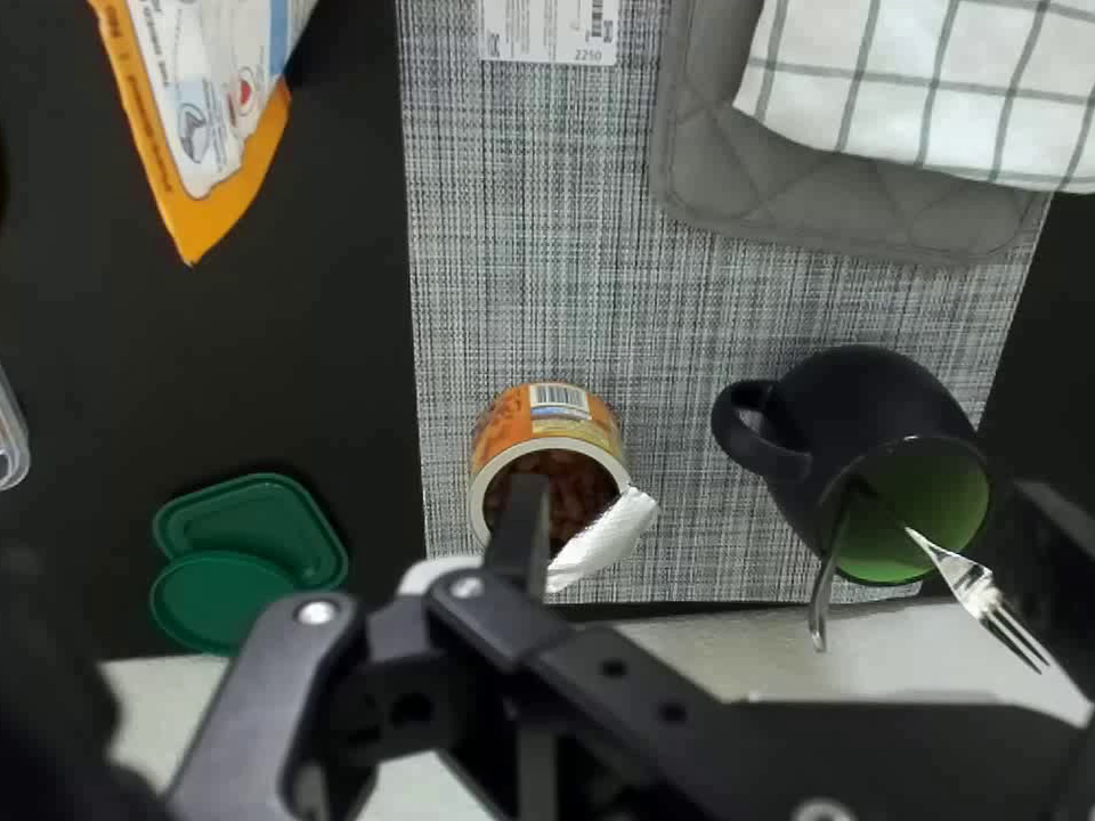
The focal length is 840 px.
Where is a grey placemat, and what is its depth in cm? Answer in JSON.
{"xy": [581, 292], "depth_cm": 43.2}
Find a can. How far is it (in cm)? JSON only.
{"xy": [544, 414], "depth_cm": 42.1}
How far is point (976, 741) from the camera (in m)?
0.09
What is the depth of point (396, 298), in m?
0.42
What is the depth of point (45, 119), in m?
0.36
